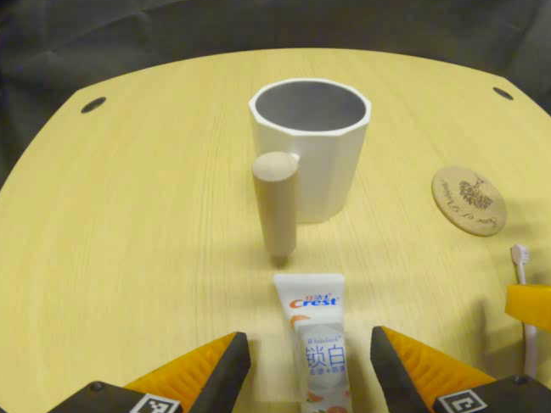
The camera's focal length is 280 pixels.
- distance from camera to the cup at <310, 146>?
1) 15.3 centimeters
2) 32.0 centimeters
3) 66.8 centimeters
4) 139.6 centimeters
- 1
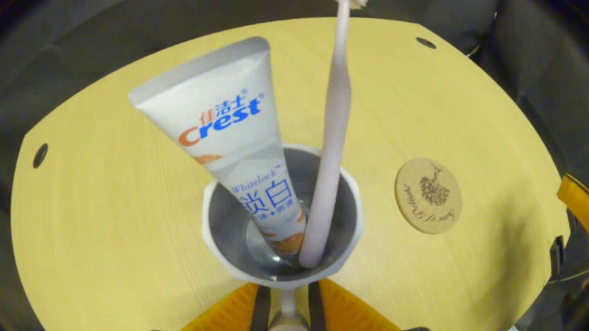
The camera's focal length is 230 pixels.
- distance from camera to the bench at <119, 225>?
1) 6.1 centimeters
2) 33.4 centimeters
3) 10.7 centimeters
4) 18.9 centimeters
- 4
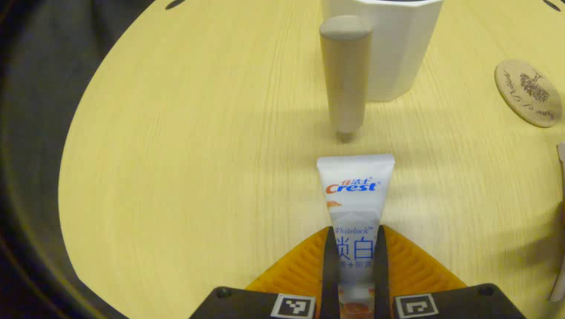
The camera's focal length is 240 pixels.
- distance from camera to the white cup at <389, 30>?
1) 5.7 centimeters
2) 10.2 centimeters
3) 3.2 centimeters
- 2
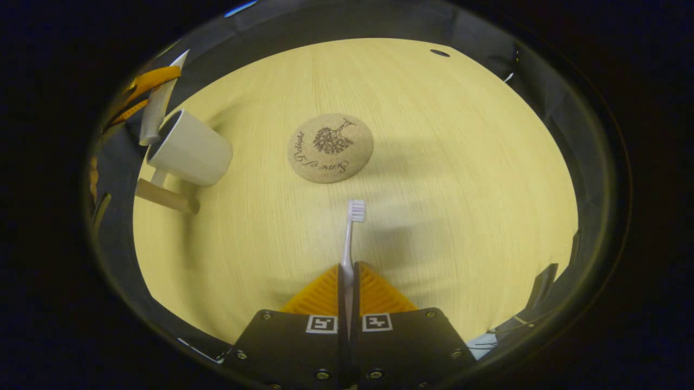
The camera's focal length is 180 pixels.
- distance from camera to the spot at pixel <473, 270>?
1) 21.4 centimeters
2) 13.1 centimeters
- 2
